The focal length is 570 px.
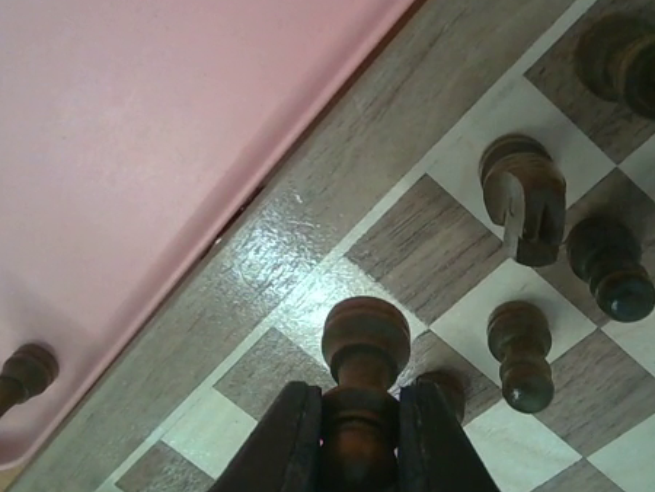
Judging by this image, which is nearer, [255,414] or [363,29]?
[363,29]

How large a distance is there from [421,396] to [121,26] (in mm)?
128

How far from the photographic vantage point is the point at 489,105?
0.123 meters

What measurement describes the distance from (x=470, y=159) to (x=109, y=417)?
14.0 centimetres

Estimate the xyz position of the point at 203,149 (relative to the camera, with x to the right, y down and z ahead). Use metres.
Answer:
(-0.036, -0.028, 0.164)

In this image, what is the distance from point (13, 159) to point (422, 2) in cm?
13.5

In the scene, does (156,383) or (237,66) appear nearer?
(237,66)

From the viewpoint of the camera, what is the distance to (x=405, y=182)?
0.444ft

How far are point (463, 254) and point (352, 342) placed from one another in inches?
1.83

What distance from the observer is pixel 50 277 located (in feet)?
0.644

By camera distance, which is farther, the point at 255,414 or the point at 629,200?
the point at 255,414

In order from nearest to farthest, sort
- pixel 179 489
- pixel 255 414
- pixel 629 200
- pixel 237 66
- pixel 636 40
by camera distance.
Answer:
pixel 636 40, pixel 629 200, pixel 237 66, pixel 255 414, pixel 179 489

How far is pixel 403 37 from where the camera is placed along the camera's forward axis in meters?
0.121

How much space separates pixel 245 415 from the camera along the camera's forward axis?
6.97 inches

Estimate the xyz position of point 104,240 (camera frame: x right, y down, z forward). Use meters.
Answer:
(-0.071, -0.002, 0.185)

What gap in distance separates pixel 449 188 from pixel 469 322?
0.037m

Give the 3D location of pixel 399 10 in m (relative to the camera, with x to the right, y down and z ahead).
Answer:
(0.017, -0.056, 0.131)

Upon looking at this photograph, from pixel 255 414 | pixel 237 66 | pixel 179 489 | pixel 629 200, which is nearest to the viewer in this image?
pixel 629 200

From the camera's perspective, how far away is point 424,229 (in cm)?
13.9

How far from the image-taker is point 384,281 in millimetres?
148

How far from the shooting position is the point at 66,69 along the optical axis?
163 millimetres

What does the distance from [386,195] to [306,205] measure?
2.0 centimetres

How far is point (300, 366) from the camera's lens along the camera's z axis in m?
0.165
